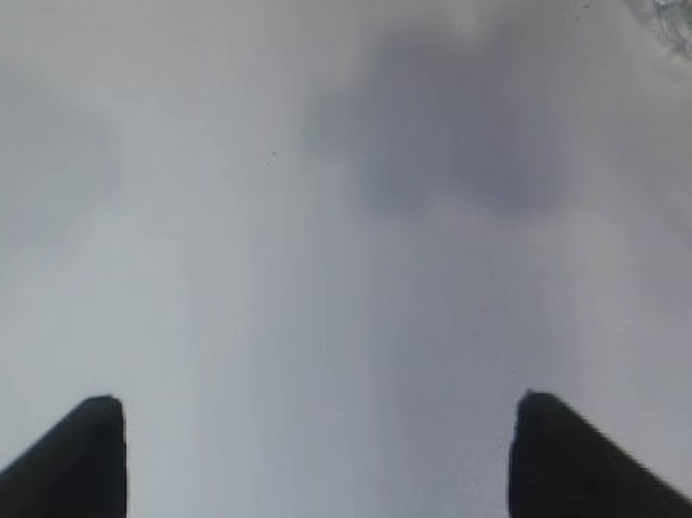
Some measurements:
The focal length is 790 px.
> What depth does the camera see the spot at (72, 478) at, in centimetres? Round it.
The depth is 9 cm.
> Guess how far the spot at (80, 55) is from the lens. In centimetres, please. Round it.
27 cm, roughly.
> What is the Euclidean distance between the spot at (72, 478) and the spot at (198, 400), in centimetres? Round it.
That's roughly 19 cm.
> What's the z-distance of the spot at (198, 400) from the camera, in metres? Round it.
Looks like 0.28 m.
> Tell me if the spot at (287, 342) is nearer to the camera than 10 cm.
no
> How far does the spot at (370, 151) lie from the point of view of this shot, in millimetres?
Its depth is about 288 mm.
